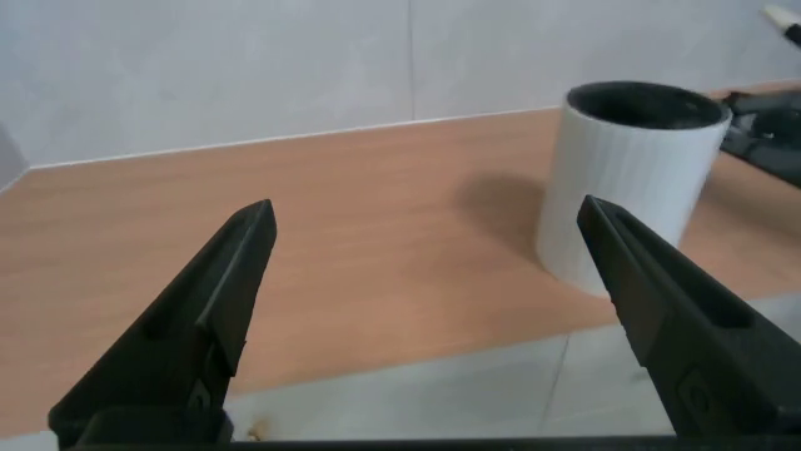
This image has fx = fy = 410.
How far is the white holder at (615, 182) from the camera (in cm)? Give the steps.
True size ≈ 14.5 cm
Edge pixels: (553, 157), (691, 212)
Size in the image = √((691 − 553)² + (212 − 157)²) = 149 px
Depth = focal length × true size / size in the image = 410 × 14.5 / 149 = 39.9 cm
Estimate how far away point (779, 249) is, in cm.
52.5
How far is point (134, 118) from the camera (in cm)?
77.3
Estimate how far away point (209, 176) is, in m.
0.73
